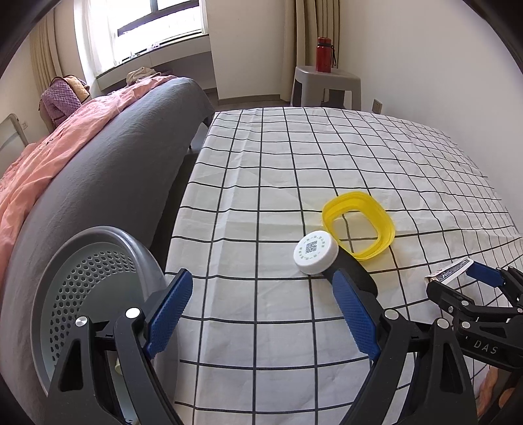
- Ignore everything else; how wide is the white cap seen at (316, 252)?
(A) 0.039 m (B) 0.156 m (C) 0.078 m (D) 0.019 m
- (A) 0.039 m
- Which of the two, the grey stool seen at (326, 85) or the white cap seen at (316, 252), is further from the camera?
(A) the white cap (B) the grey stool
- (B) the grey stool
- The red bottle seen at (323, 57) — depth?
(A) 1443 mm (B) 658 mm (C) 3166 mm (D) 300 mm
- (B) 658 mm
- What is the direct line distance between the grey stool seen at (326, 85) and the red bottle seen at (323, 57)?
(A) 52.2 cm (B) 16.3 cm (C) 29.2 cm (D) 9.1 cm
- (B) 16.3 cm
